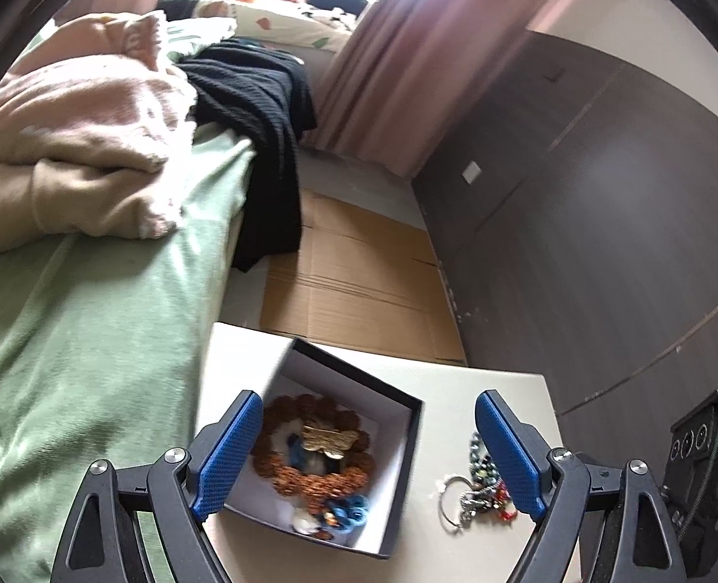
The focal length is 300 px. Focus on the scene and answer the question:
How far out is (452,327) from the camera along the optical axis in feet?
3.491

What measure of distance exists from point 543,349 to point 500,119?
0.976m

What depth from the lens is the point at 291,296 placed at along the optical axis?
84.1 cm

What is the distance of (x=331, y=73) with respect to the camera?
3.471ft

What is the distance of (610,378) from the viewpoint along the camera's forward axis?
507 millimetres

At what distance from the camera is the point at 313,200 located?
3.807 ft

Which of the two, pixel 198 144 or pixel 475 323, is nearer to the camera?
pixel 198 144

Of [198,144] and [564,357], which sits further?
[564,357]

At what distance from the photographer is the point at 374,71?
3.535ft

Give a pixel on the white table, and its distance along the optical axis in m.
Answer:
[463,376], 0.315 m

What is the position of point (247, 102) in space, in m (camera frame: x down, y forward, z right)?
(-0.327, 0.419, -0.192)

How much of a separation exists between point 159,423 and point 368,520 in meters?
0.160

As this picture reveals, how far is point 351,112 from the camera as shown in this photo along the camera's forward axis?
123.4 centimetres

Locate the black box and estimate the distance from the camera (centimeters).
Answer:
(338, 447), 18.8 centimeters

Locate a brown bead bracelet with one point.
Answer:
[311,450]

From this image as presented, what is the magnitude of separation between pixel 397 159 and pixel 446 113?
1.200 feet

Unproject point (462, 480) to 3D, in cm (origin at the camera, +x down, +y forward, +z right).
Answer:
(17.9, 23.4, 9.9)

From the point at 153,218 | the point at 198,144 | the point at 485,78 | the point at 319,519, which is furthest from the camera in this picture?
the point at 485,78

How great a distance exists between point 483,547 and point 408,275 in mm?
990

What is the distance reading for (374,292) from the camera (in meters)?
0.993
